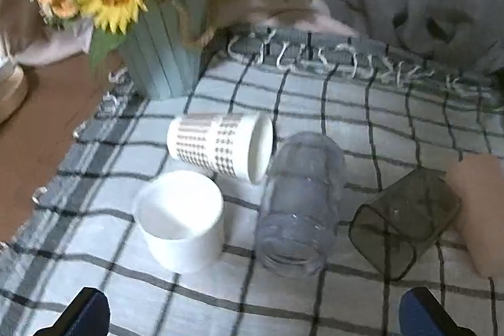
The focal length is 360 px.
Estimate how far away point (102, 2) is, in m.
0.288
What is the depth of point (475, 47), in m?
0.411
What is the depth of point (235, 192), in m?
0.349
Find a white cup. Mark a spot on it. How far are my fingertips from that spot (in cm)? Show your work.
Where the fingertips would meet: at (252, 282), depth ~ 13.1 cm
White cup: at (179, 207), depth ~ 28.1 cm
Ahead = object depth - fingertip depth = 28.1 - 13.1 = 15.0 cm
Right of the fingertips ~ -5.9 cm
Down from the fingertips ~ -2.0 cm
Distance = sqrt(ahead**2 + right**2 + down**2) = sqrt(15.0**2 + (-5.9)**2 + (-2.0)**2) = 16.2 cm
